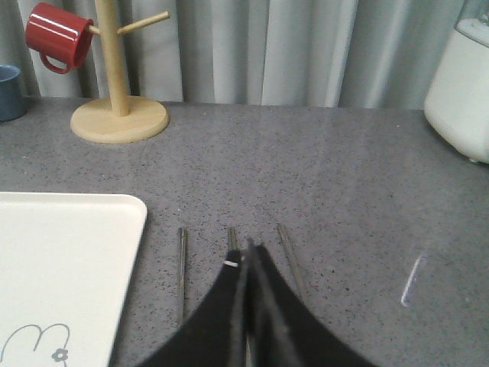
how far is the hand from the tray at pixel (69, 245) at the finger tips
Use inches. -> 12.9 in
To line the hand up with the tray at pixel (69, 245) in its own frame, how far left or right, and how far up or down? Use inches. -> left 7.1 in, down 5.2 in
